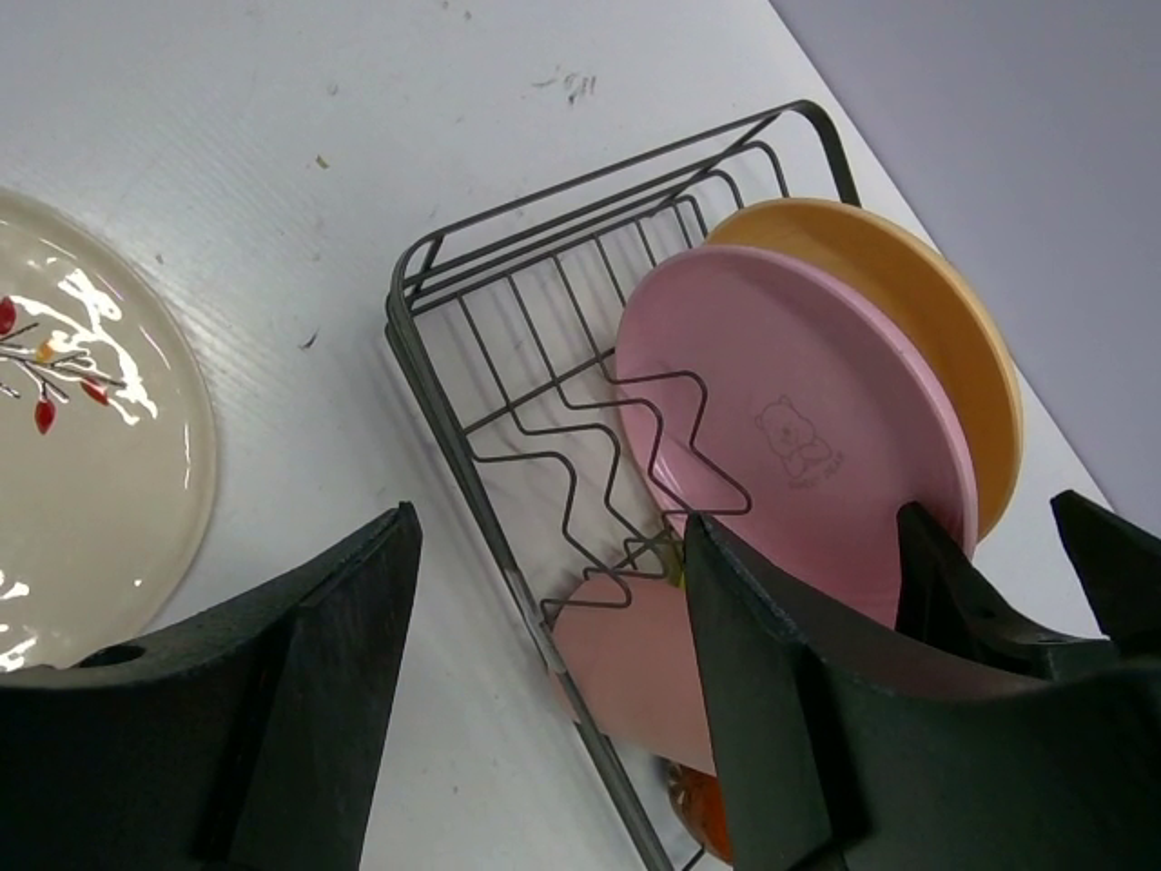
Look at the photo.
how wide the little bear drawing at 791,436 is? The breadth of the little bear drawing at 791,436 is about 32 millimeters.
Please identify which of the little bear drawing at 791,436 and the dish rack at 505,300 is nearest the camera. Of the little bear drawing at 791,436 and the dish rack at 505,300, the shallower in depth is the little bear drawing.
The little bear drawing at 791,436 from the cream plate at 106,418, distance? The little bear drawing at 791,436 and the cream plate at 106,418 are 293 millimeters apart.
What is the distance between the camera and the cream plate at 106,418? The cream plate at 106,418 has a depth from the camera of 291 millimeters.
